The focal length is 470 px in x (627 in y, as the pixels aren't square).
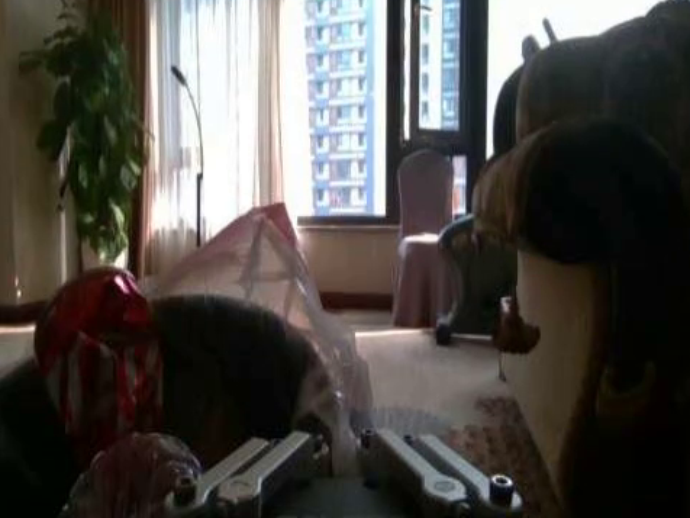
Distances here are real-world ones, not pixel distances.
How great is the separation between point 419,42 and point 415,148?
1.884 feet

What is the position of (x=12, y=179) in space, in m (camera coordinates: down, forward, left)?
(-0.407, 2.984, 2.250)

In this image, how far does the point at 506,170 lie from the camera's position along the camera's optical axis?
1095 millimetres

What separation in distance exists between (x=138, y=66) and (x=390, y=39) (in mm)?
2037

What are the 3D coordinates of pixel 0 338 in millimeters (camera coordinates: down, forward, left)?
(353, 2595, 2040)

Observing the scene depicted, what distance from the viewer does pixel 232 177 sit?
12.165 feet

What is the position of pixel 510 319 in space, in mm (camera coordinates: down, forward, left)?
(89, 949, -320)

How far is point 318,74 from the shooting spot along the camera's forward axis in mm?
3763

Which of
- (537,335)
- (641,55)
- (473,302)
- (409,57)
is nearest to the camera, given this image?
(537,335)

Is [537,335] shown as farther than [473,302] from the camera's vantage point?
No

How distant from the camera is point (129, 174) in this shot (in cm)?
318.0

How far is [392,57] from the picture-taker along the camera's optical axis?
3.676 m

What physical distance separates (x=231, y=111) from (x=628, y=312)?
3.262 meters

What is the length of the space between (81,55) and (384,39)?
7.130ft

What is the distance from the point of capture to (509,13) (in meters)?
3.526

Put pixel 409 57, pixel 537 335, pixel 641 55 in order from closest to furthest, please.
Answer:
pixel 537 335, pixel 641 55, pixel 409 57

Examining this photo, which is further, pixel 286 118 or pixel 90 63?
pixel 286 118

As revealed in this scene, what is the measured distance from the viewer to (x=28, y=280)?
10.259 feet

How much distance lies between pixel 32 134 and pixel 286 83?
1.853 meters

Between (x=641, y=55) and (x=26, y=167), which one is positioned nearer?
(x=641, y=55)

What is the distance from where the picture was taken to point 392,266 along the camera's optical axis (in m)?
3.567

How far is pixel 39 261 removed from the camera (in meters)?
3.229

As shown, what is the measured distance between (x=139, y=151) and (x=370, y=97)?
69.78 inches
